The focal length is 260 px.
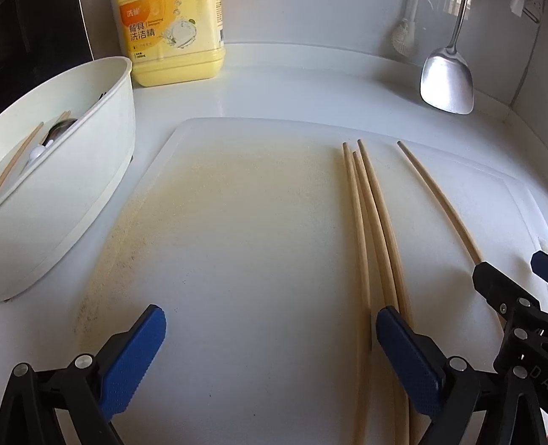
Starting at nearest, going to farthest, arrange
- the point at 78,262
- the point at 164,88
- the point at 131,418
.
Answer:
the point at 131,418 → the point at 78,262 → the point at 164,88

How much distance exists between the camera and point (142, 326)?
0.08 m

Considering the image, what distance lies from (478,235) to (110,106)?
26.3 cm

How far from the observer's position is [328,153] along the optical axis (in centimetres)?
18.7

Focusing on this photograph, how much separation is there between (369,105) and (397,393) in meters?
0.29

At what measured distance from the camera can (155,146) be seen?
208 millimetres

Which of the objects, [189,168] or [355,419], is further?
[189,168]

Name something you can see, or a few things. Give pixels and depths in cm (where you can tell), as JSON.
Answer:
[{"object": "yellow detergent bottle", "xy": [175, 20]}, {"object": "white cutting board", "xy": [237, 248], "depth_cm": 13.4}, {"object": "desk", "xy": [271, 96], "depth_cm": 26.8}, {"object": "white tub", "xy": [59, 206], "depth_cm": 11.1}]

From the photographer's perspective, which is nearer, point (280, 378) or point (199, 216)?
point (280, 378)

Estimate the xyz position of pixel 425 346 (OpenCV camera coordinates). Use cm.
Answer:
(5.2, 4.2, 7.0)

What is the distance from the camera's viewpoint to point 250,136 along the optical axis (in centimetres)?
19.9

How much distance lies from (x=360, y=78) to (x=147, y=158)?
0.31 meters

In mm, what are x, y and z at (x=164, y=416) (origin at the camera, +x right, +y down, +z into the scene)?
(-47, 83, 82)

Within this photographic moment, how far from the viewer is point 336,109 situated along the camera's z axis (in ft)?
0.84

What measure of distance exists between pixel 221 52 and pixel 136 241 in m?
0.28

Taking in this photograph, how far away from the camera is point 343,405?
86mm

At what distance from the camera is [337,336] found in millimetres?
106

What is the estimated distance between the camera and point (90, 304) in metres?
0.11
